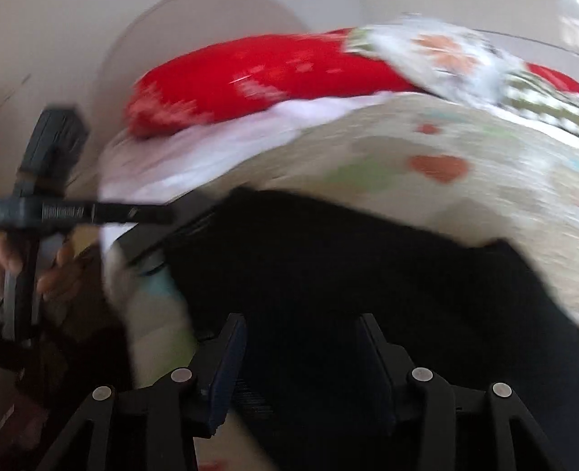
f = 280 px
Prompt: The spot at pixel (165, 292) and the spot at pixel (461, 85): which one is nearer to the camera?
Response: the spot at pixel (165, 292)

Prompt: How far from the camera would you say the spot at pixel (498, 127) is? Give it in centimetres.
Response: roughly 38.2 cm

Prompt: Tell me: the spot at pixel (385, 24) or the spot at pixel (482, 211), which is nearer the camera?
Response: the spot at pixel (482, 211)

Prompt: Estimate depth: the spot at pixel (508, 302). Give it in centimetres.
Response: roughly 14.0 cm

